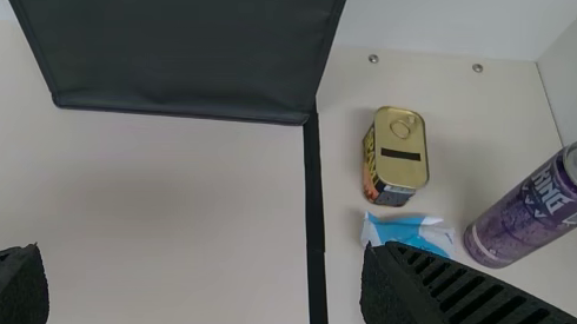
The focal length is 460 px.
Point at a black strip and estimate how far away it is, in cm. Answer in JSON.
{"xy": [313, 186], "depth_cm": 50.5}
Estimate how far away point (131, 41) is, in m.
0.443
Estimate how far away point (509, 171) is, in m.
0.534
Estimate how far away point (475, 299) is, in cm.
8.6
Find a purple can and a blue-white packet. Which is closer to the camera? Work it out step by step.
Purple can: at (570, 189), depth ≈ 35.3 cm
Blue-white packet: at (423, 232), depth ≈ 43.8 cm
Depths: 35.3 < 43.8
Closer: purple can
